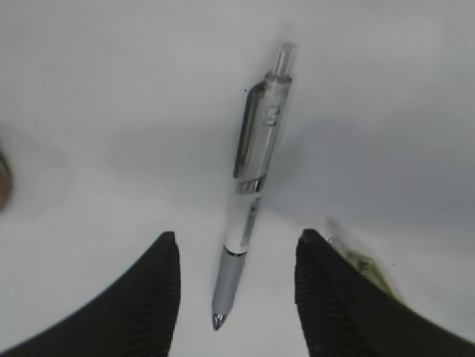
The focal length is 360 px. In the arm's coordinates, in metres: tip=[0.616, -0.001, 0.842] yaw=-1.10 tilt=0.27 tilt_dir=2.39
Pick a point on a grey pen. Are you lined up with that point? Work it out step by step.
Grey pen: pixel (249, 197)
Where the gripper would land: (256, 181)
Offset right in the picture ≈ -0.003 m
Offset up in the picture ≈ -0.008 m
Picture right, in the arm's axes = (cos(yaw), sin(yaw)) = (cos(-1.10), sin(-1.10)) = (0.454, -0.891)
Picture up, in the arm's axes = (-sin(yaw), cos(yaw)) = (0.891, 0.454)
Move = offset right × picture right + offset up × picture up = -0.003 × (0.454, -0.891) + (-0.008) × (0.891, 0.454) = (-0.008, -0.001) m
Goal = tip + move = (0.616, -0.001) + (-0.008, -0.001) = (0.608, -0.002) m
Length of the move = √((-0.008)² + (-0.001)²) = 0.008 m
Lined up (within 0.02 m)? 0.008 < 0.02, so yes
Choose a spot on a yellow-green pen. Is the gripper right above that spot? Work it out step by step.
Yellow-green pen: pixel (362, 263)
Where the gripper would land: (256, 181)
Offset right in the picture ≈ 0.049 m
Offset up in the picture ≈ -0.038 m
Picture right, in the arm's axes = (cos(yaw), sin(yaw)) = (cos(-1.10), sin(-1.10)) = (0.454, -0.891)
Picture up, in the arm's axes = (-sin(yaw), cos(yaw)) = (0.891, 0.454)
Move = offset right × picture right + offset up × picture up = 0.049 × (0.454, -0.891) + (-0.038) × (0.891, 0.454) = (-0.012, -0.061) m
Goal = tip + move = (0.616, -0.001) + (-0.012, -0.061) = (0.604, -0.062) m
Length of the move = √((-0.012)² + (-0.061)²) = 0.062 m
Lined up (within 0.02 m)? 0.062 ≥ 0.02, so no
